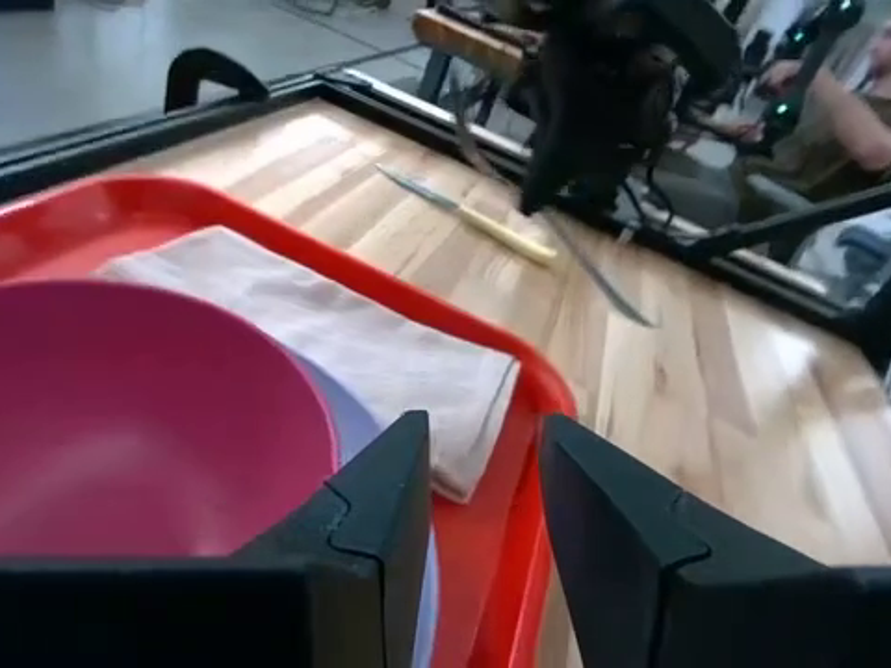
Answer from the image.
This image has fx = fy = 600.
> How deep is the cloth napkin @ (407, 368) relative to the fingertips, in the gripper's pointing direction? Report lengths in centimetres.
The cloth napkin @ (407, 368): 24.6 centimetres.
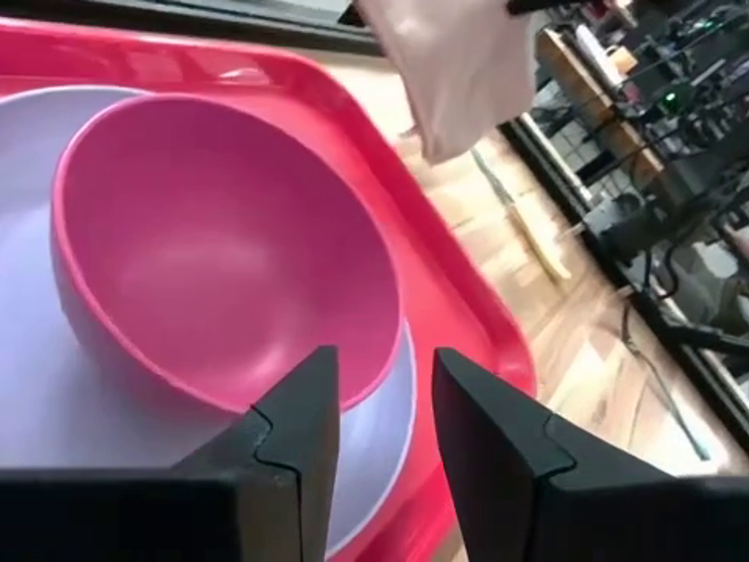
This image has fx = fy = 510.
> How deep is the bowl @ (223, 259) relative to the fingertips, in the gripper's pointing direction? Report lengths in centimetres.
The bowl @ (223, 259): 14.9 centimetres.
